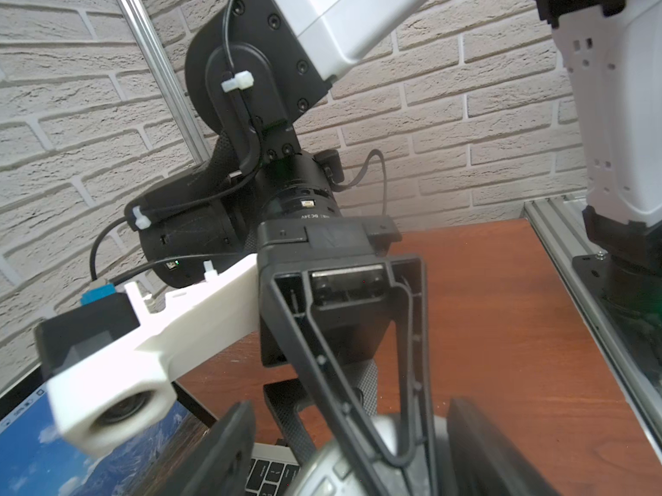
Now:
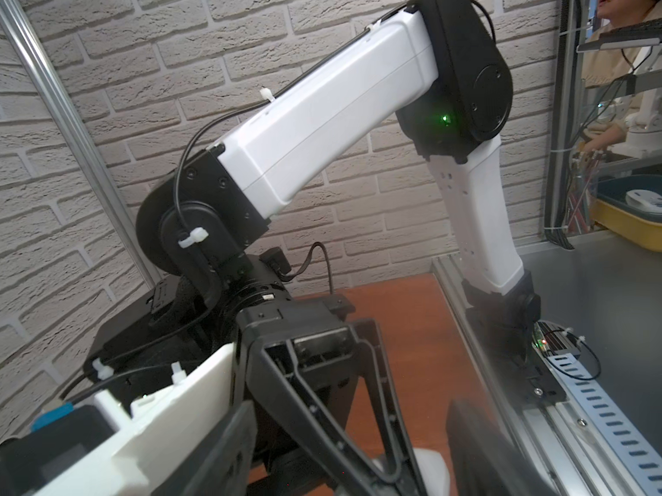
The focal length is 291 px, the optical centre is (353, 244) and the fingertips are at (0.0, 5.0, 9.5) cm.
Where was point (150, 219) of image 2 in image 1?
[198, 60]
